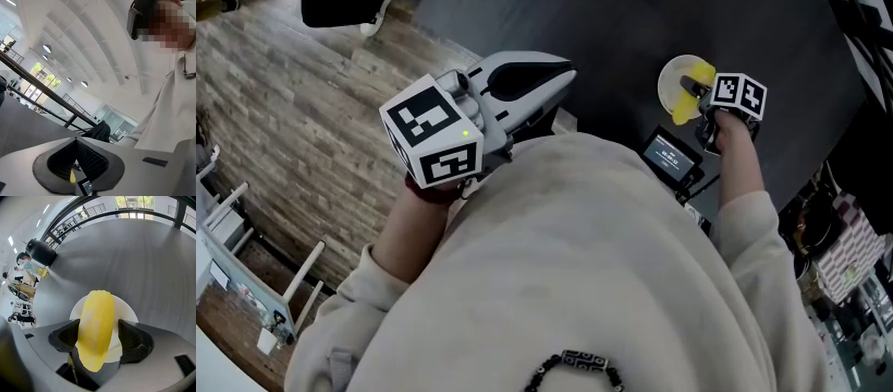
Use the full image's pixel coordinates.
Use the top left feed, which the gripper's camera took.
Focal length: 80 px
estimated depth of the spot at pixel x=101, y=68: 15.1 ft.
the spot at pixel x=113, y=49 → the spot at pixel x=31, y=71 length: 20.0 ft.
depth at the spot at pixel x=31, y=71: 14.7 ft.
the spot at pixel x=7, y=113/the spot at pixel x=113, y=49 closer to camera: The spot at pixel x=7, y=113.
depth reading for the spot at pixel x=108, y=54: 11.0 ft.
